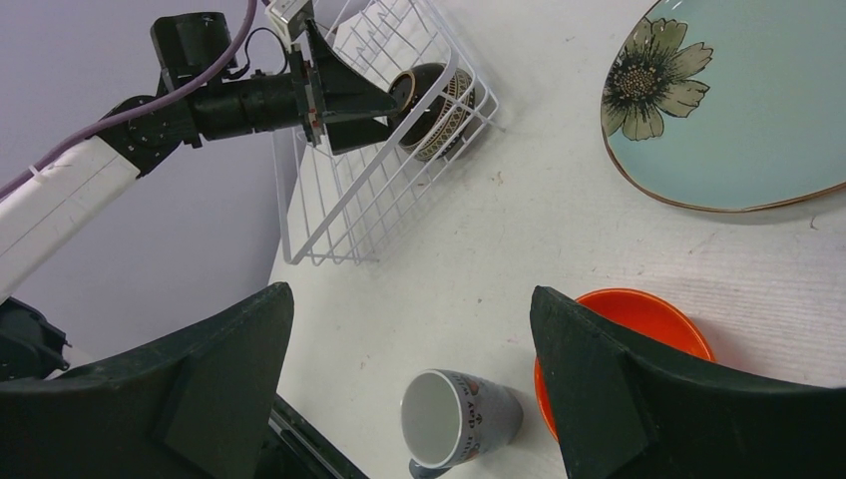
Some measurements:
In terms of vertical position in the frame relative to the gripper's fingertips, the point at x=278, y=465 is further down.
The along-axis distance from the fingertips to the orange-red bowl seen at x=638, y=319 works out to 55 millimeters.
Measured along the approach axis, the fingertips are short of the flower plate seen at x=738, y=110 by 171 millimeters.
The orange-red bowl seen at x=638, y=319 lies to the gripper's right.
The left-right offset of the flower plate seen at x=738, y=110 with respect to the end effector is 220 millimeters to the right.
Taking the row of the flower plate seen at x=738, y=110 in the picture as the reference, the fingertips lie below it.
